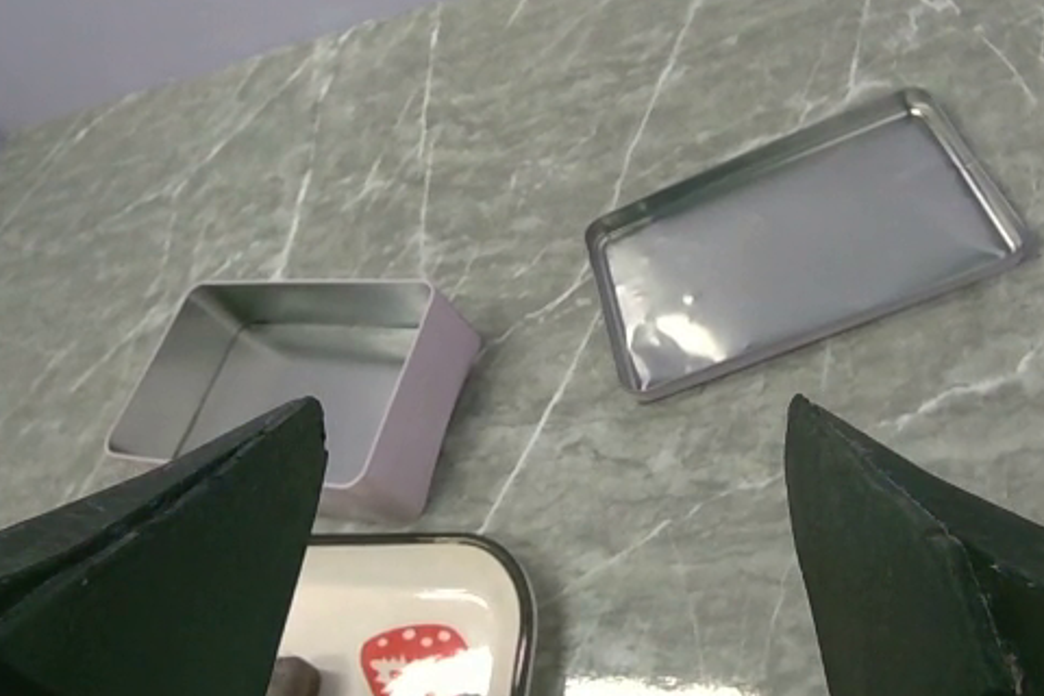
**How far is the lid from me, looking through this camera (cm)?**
42.3 cm

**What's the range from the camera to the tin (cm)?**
52.0 cm

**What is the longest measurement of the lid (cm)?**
19.8 cm

